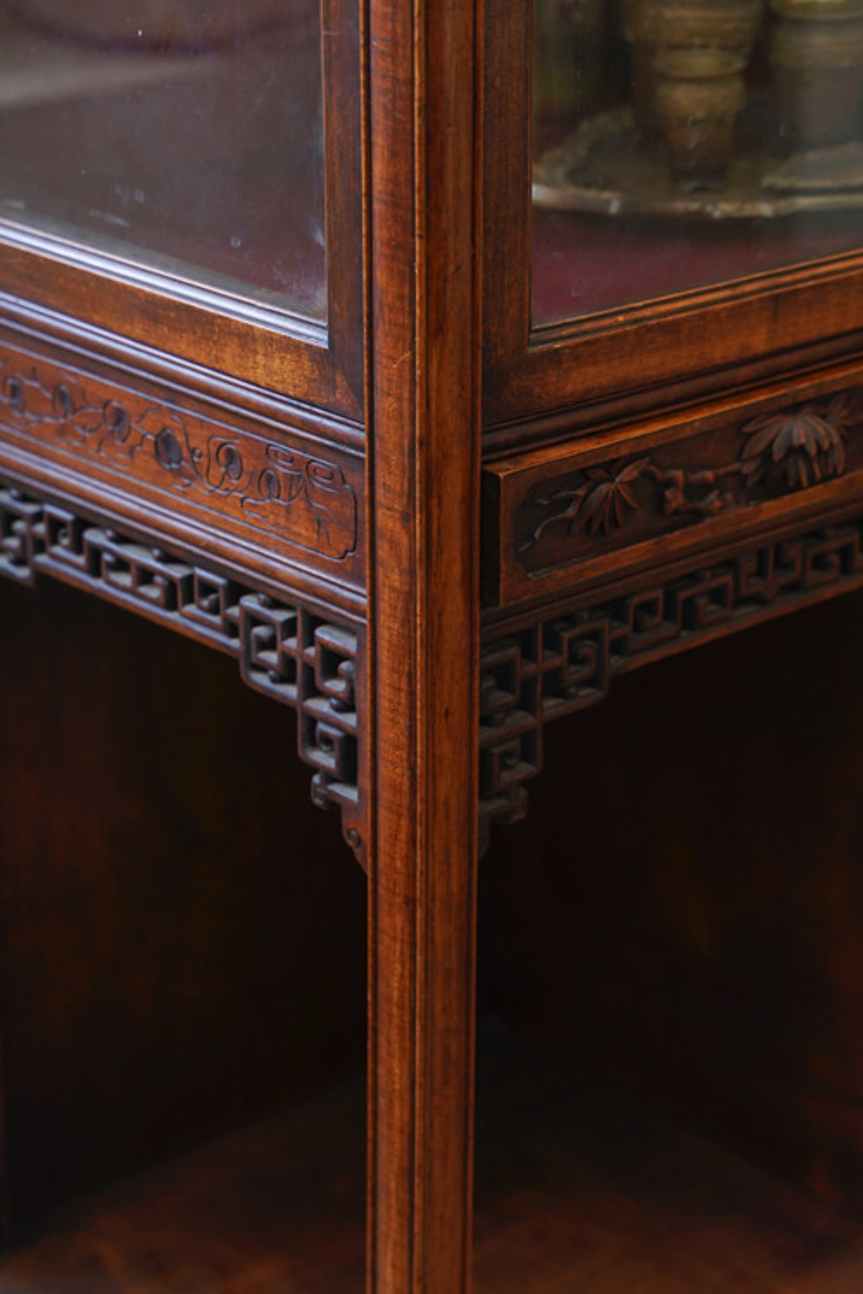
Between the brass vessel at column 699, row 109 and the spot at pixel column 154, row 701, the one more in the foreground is the brass vessel at column 699, row 109.
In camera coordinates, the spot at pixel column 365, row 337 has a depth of 1.66 meters.
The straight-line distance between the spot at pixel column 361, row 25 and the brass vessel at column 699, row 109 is 0.26 meters.
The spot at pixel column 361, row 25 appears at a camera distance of 1.61 meters.
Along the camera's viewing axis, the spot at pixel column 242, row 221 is 1.76 meters out.
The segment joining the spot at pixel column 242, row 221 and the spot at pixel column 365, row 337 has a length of 0.15 meters.
